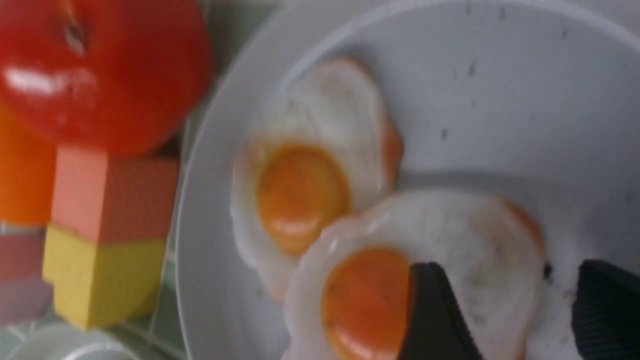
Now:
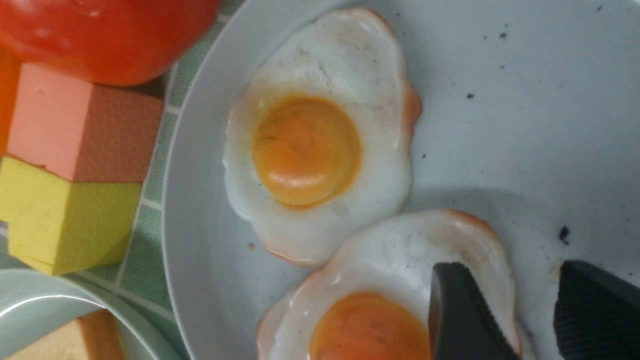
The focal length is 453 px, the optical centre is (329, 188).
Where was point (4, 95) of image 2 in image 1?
[44, 172]
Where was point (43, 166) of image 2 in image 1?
[76, 231]
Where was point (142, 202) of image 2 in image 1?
[166, 257]
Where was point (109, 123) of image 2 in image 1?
[129, 188]
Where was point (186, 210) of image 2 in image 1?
[200, 262]
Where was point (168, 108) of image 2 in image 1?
[185, 168]
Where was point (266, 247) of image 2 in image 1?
[273, 293]
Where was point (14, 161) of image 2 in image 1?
[55, 229]
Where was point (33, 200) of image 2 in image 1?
[69, 262]
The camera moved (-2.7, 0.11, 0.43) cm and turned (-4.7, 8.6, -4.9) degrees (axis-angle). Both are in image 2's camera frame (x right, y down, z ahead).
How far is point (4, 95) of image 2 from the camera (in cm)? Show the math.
Match in image 1: (44, 172)
Lens distortion: small
Without the rotation = (44, 172) rotated by (4.7, -8.6, 4.9) degrees = (-60, 100)
Parallax in x = -60 - 4 = -64 px
Pixels from centre = -60 - 329 = -389 px
Depth = (focal length * move right - pixels from centre * move ahead) / parallax = (453 * (-2.7) - (-389) * 0.43) / (-64) = (-1223.1 - (-167.27)) / (-64) = -1055.83 / (-64) = 16.5 cm
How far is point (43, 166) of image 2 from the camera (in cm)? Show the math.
Match in image 1: (76, 231)
Lens distortion: small
Without the rotation = (76, 231) rotated by (4.7, -8.6, 4.9) degrees = (-23, 169)
Parallax in x = -23 - 43 = -66 px
Pixels from centre = -23 - 329 = -352 px
Depth = (focal length * move right - pixels from centre * move ahead) / parallax = (453 * (-2.7) - (-352) * 0.43) / (-66) = (-1223.1 - (-151.36)) / (-66) = -1071.74 / (-66) = 16.2 cm
